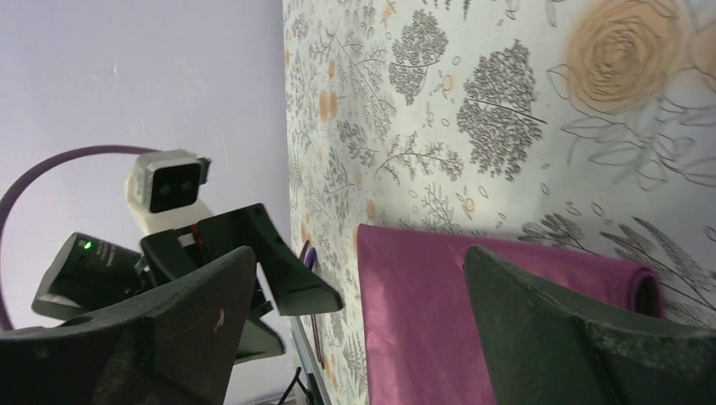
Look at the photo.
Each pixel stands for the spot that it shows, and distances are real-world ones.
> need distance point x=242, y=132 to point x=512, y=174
About 0.623 meters, straight-line.
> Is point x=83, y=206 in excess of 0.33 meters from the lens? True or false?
True
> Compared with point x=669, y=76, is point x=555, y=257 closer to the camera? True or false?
False
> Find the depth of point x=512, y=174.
Maybe 0.172 meters.
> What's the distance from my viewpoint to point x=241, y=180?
It's about 0.735 meters away.
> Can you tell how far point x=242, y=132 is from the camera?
Depth: 0.703 meters.
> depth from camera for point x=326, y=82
Point x=326, y=82 sits about 0.430 meters away.
